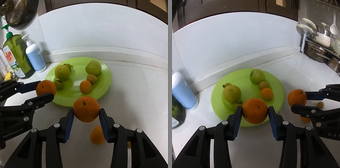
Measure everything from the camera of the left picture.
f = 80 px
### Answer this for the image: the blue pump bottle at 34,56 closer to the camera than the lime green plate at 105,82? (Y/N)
N

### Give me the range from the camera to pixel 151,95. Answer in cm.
18.6 cm

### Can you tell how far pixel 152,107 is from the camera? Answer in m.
0.159 m

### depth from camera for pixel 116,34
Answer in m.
0.246 m

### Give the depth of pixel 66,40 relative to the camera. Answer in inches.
11.6 in

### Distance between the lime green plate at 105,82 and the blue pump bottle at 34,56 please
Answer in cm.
28.2 cm

